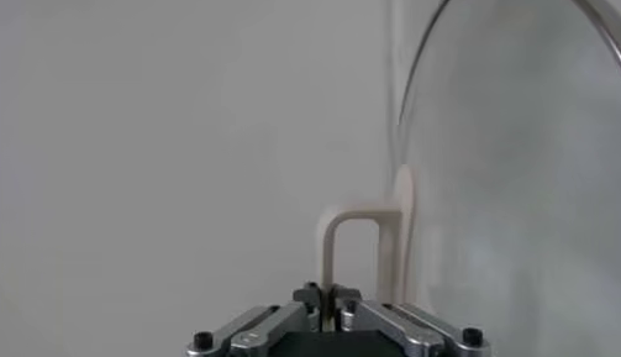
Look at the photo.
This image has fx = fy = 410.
3D distance between pixel (477, 163) and pixel (212, 167): 14.8 in
pixel (326, 35) distance from lens: 21.5 in
pixel (212, 167) depth: 22.5 in
Euclidean pixel (326, 35)–pixel (589, 117): 16.1 in
camera-nearest of pixel (477, 163) and pixel (288, 267): Pixel (477, 163)
est. distance pixel (288, 267) to pixel (463, 285): 12.2 in
